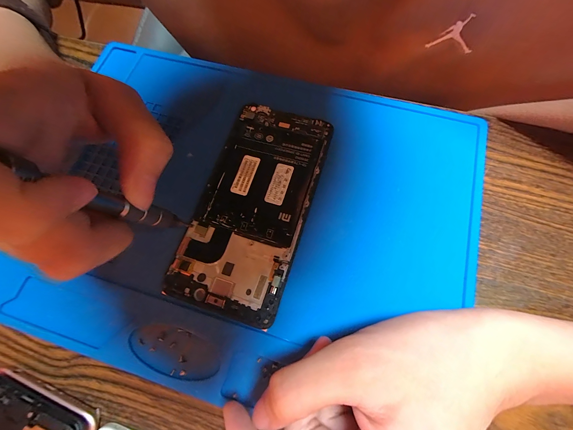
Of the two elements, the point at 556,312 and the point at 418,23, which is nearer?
the point at 556,312

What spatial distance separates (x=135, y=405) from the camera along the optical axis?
0.465 ft

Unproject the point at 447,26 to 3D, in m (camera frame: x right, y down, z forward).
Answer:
(0.112, -0.130, 0.174)

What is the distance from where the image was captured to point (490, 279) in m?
0.156

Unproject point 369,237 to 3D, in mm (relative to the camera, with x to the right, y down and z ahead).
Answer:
(56, 15, 171)

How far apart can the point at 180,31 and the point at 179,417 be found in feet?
0.987

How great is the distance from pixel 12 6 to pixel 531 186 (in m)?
0.343

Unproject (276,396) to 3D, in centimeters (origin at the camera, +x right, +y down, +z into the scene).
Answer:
(-0.4, 6.7, 9.3)

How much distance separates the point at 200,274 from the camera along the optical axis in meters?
0.157

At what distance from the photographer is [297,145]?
0.183 metres

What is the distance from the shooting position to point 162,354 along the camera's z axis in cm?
14.9

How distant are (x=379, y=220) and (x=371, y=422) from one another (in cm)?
11.5

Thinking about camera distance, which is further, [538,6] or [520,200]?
[520,200]

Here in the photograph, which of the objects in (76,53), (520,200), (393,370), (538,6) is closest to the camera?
(393,370)

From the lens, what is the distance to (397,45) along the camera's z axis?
0.665 feet

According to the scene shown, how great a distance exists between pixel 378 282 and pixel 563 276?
4.44 inches

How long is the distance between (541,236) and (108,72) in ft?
1.153

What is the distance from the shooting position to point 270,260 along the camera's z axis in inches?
6.18

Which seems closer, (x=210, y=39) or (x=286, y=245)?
(x=286, y=245)

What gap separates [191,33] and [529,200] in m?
0.306

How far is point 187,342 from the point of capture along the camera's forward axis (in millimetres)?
150

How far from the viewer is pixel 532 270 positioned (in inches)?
6.18

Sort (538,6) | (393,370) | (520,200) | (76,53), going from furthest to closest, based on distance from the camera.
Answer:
1. (76,53)
2. (520,200)
3. (538,6)
4. (393,370)
